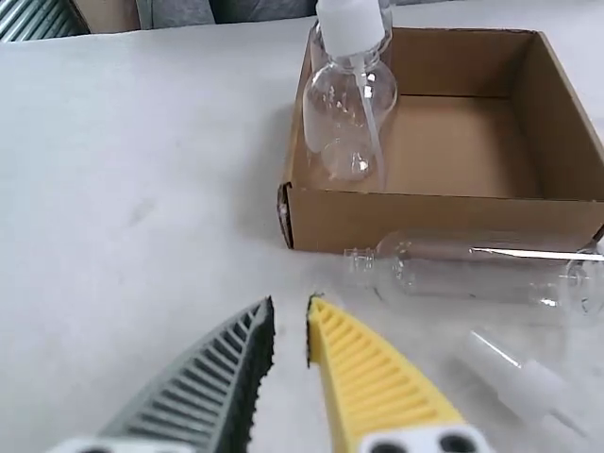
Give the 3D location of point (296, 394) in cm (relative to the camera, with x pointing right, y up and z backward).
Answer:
(-0.3, -8.3, -21.5)

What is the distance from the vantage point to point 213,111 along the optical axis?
1.218ft

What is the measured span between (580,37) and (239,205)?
1.178ft

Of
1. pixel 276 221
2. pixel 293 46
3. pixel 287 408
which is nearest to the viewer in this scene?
pixel 287 408

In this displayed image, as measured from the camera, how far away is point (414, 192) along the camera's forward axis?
0.964 ft

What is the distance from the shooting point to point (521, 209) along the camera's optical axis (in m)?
0.215

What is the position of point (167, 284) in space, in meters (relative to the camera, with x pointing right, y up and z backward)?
(-0.084, -0.035, -0.265)

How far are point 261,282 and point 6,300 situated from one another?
0.160m

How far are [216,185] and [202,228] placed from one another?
41mm

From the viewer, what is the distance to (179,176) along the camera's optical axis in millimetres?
324

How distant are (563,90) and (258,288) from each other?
0.735 feet

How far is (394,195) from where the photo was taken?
220mm

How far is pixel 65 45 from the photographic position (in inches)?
18.23

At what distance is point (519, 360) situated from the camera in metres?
0.212

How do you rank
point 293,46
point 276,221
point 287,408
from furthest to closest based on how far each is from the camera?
point 293,46, point 276,221, point 287,408

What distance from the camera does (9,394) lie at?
226 millimetres

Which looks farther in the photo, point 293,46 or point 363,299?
point 293,46

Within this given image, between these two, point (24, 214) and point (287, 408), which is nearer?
point (287, 408)

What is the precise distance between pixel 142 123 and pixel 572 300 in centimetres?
34.3

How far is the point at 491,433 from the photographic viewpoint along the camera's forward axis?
0.197 metres

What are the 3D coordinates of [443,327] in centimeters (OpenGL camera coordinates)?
(7.6, -5.4, -23.2)

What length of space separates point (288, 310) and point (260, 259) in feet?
0.139
